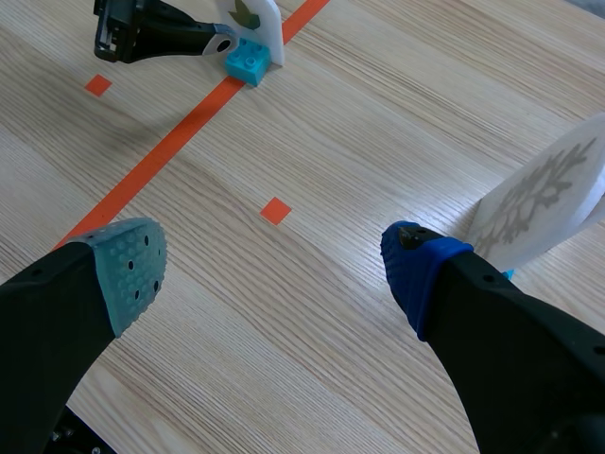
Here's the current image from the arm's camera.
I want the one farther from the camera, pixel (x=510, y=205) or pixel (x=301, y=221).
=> Looks like pixel (x=301, y=221).
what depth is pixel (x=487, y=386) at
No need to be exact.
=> I'd estimate 83 millimetres.
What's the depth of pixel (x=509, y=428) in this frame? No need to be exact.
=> 75 millimetres.
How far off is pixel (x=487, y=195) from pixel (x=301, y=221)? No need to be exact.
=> I'd say 165 millimetres.
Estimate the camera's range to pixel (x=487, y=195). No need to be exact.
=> Estimated at 324 millimetres.
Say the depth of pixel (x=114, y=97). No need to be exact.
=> 351 millimetres, roughly.
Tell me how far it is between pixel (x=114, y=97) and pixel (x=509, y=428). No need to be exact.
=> Around 393 millimetres, point to point.
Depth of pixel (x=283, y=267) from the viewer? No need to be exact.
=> About 306 millimetres.
